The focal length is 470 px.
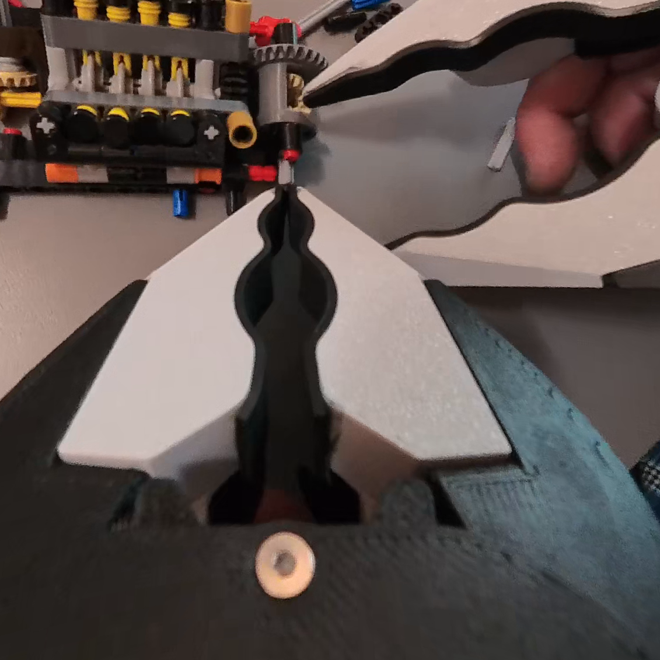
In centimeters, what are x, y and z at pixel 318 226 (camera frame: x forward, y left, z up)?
(10.9, 0.3, 2.6)

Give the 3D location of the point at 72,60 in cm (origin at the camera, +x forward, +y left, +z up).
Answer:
(10.8, 6.9, 7.2)

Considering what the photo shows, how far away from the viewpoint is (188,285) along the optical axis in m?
0.092

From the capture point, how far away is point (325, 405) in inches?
2.92

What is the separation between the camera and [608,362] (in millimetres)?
182

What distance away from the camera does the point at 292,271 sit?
0.150 m

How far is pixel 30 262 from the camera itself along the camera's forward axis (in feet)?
0.418

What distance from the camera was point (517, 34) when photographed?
11.2 cm

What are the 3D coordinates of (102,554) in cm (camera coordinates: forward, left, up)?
(5.4, 2.5, -2.3)

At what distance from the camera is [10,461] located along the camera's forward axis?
64 millimetres

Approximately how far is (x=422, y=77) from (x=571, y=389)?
0.406 feet

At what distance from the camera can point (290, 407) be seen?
149 mm

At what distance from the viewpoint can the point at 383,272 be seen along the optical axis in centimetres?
9.8
